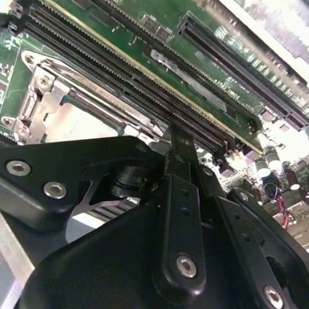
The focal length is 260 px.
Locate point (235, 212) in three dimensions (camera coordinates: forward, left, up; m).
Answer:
(0.095, -0.030, -0.022)

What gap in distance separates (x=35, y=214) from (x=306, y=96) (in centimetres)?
7.9

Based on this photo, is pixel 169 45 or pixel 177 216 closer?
pixel 177 216

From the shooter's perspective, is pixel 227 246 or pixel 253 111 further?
pixel 253 111

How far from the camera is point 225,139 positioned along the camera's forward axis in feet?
0.54

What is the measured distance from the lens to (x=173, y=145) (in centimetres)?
13.6

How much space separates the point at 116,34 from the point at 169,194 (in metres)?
0.09

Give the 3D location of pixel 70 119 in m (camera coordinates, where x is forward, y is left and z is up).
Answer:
(0.166, 0.054, 0.022)

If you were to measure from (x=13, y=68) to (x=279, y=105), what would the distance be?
0.16m

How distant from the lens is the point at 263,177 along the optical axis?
0.611 ft

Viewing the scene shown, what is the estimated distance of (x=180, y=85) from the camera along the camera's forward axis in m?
0.14

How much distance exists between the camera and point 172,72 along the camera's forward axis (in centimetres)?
13.7

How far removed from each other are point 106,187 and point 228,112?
0.08 meters

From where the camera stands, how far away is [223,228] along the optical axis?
8.7 cm

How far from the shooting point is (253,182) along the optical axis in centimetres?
19.2

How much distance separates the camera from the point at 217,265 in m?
0.08

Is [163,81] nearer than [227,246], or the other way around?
[227,246]
